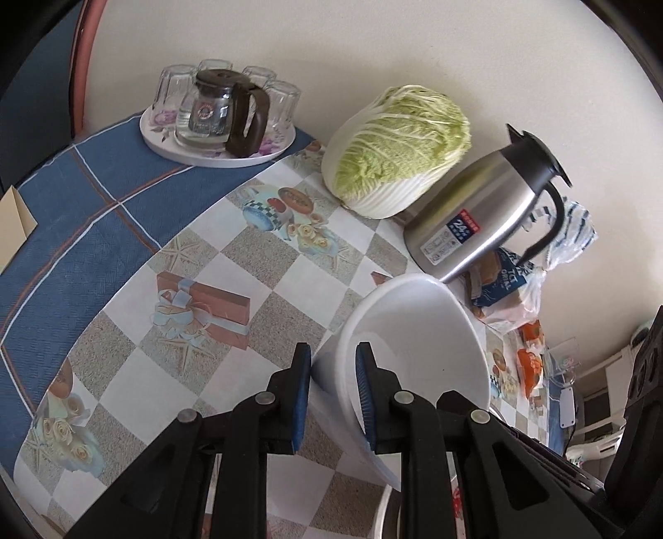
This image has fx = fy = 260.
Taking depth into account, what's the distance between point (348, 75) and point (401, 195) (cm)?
25.6 centimeters.
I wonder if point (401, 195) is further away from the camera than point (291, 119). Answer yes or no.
No.
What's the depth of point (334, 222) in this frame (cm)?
33.3 centimeters.
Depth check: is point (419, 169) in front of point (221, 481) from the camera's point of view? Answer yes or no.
No.
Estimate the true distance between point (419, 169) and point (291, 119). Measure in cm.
25.1 centimeters.
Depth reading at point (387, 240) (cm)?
37.3 centimeters.
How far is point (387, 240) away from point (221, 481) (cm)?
36.6 centimeters.
